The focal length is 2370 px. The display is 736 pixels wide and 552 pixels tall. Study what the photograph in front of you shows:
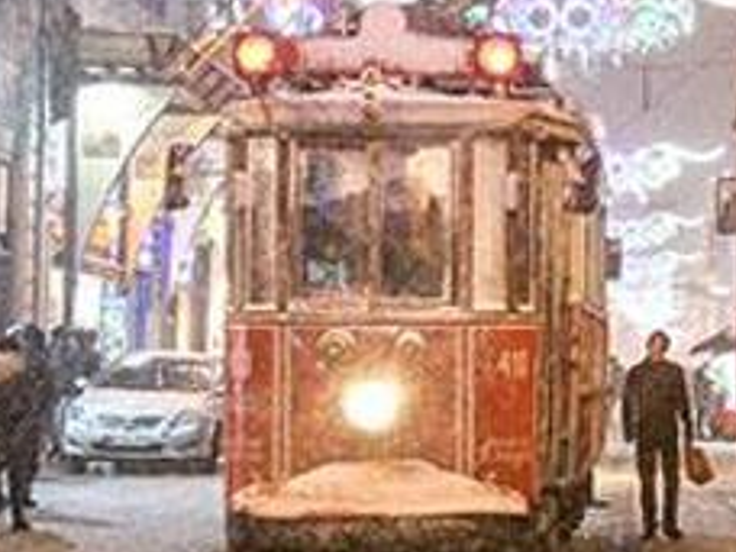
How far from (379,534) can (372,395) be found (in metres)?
0.99

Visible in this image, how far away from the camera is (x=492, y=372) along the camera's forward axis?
1386 centimetres

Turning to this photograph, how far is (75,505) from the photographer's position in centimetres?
2472

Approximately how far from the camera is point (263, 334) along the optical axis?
546 inches

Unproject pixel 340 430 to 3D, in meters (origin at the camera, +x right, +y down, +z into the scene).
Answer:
(-0.15, 0.89, 13.82)

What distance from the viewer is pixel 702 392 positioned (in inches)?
1669

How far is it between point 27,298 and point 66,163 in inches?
95.0

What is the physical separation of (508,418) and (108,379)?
56.5 feet

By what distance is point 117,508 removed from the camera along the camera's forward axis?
79.6 ft

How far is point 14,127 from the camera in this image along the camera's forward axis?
128 feet

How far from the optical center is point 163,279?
160 feet

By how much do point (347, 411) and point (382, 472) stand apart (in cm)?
48

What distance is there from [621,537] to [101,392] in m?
11.1

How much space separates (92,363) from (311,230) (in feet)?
60.2

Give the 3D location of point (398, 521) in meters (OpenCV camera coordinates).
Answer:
(0.17, 1.35, 13.16)

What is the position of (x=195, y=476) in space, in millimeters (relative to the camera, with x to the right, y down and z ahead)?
(-2158, 2524, 30553)

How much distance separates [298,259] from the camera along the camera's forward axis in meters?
14.0

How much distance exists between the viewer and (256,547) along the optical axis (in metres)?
13.3
